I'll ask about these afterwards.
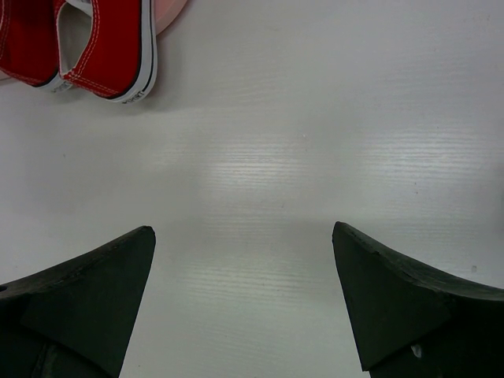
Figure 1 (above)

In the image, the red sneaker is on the left.
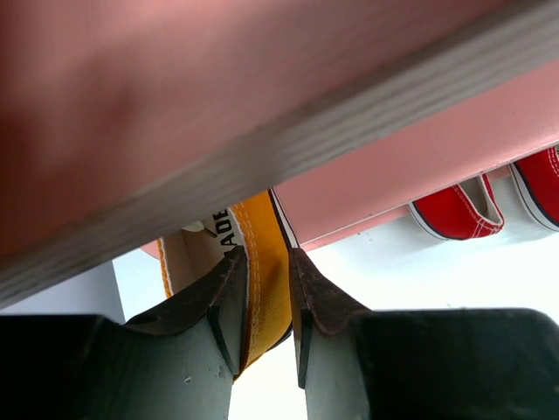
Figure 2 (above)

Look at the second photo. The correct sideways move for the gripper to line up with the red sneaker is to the right.
